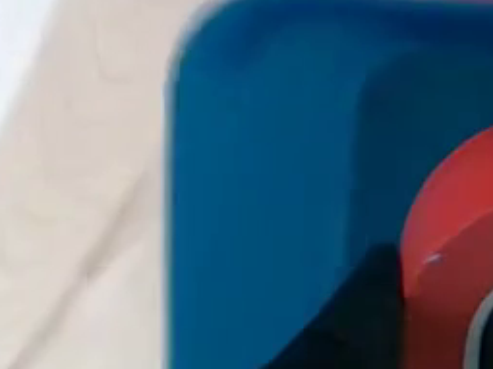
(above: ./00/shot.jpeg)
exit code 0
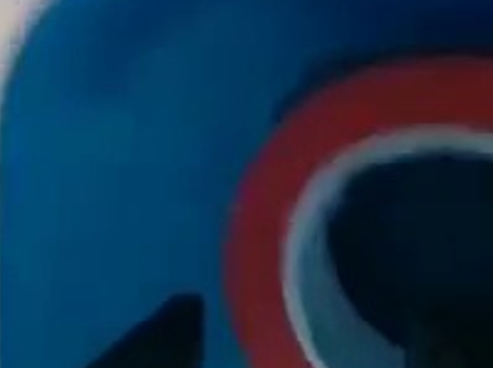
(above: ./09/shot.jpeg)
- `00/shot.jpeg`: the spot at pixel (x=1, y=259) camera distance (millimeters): 227
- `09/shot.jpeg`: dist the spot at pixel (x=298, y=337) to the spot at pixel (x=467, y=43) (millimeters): 50
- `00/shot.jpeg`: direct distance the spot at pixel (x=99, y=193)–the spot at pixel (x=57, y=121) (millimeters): 25
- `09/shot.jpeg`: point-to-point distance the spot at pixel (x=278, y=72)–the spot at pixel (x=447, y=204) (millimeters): 33
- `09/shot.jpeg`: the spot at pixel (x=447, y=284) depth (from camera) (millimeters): 123
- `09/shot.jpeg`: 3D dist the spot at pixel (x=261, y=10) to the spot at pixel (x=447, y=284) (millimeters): 51
